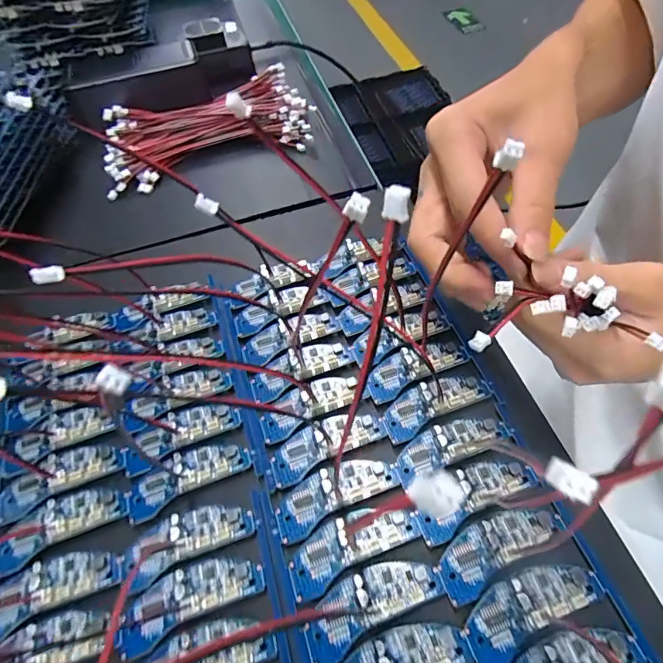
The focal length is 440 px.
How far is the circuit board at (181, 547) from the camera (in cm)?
21.6
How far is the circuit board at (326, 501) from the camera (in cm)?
22.5
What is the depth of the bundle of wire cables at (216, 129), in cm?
42.7
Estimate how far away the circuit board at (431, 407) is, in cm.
25.2
